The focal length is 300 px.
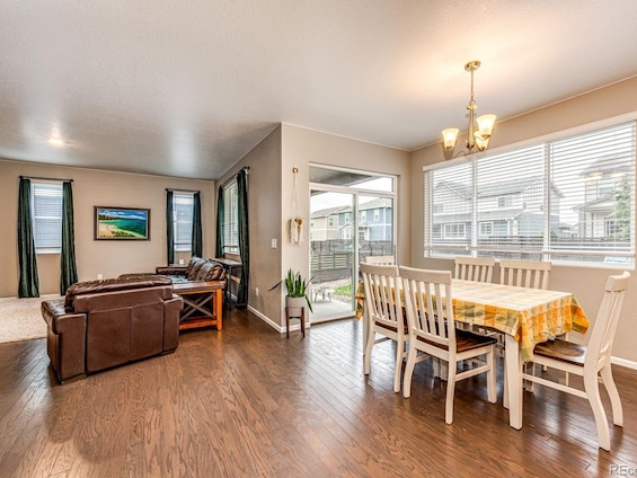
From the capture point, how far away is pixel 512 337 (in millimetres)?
1949

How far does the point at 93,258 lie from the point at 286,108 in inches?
231

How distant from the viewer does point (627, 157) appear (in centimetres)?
287

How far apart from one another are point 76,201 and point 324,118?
5.87 meters

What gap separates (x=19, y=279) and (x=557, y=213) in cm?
902

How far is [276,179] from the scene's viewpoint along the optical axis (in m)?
4.16

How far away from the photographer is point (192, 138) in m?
4.60

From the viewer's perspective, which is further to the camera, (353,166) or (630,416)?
(353,166)

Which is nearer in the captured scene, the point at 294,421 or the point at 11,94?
the point at 294,421

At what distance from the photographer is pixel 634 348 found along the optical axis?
9.25 feet

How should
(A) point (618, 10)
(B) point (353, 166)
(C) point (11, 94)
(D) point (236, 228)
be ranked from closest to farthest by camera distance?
(A) point (618, 10) < (C) point (11, 94) < (B) point (353, 166) < (D) point (236, 228)

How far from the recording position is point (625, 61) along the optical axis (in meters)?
2.57

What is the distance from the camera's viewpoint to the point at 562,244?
332 cm

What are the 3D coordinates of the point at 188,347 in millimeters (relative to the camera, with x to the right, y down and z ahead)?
(-1475, 1236, 3474)

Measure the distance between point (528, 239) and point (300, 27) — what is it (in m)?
3.37

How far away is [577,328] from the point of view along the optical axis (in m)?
2.35

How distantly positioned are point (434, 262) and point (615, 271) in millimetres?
2108

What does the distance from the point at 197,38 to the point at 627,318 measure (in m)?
4.50

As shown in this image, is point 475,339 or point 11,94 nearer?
point 475,339

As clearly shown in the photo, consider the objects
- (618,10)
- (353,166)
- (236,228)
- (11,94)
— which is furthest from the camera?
(236,228)

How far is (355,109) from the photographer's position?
359 cm

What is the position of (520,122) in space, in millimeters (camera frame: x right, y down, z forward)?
(2452, -1419, 3670)

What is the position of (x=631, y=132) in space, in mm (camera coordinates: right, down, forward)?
(2964, -1009, 2847)
